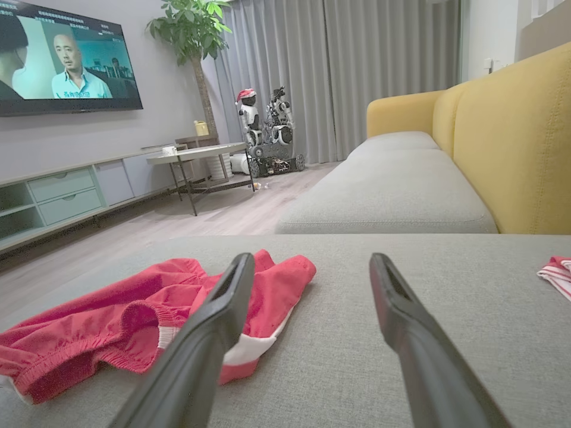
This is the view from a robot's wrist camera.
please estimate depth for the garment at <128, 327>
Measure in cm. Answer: 30.5 centimetres
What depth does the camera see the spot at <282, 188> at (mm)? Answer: 2808 millimetres
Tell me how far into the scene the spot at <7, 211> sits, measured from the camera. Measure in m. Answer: 1.823 metres
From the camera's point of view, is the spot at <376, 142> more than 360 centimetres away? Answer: No
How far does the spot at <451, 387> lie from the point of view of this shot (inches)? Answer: 2.2 inches
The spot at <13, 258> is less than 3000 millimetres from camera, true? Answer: Yes
